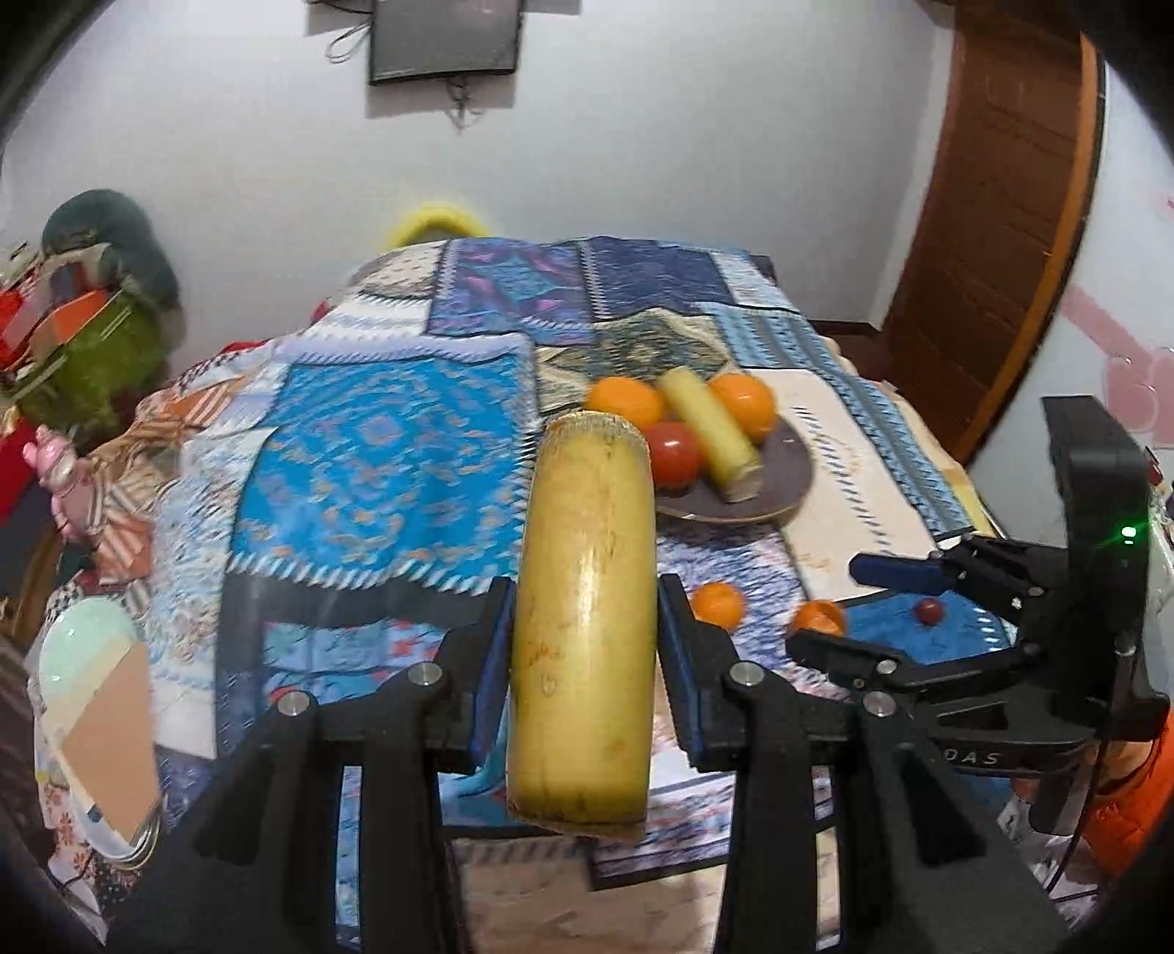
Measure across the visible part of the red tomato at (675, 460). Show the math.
Real size ~ 4.7 cm
Opposite edges: (668, 421), (681, 488)
Apparent size = sqrt((681 - 668)**2 + (488 - 421)**2) = 68 px
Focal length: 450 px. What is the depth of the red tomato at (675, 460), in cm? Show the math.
Depth = focal length * real size / apparent size = 450 * 4.7 / 68 = 31.1 cm
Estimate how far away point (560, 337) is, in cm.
49.7
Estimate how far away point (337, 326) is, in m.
0.42
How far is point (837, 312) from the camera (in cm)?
188.2
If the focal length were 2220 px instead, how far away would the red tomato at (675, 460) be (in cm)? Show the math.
Depth = focal length * real size / apparent size = 2220 * 4.7 / 68 = 153.4 cm
